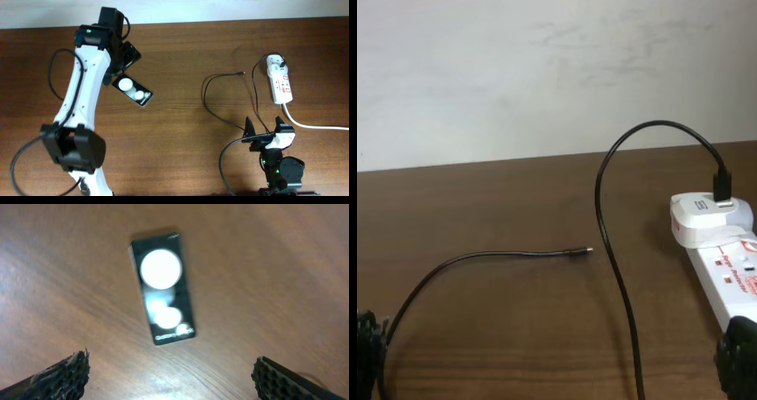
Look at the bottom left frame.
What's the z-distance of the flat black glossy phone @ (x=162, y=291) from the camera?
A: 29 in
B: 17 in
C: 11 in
C
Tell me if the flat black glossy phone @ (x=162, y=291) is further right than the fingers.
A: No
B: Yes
A
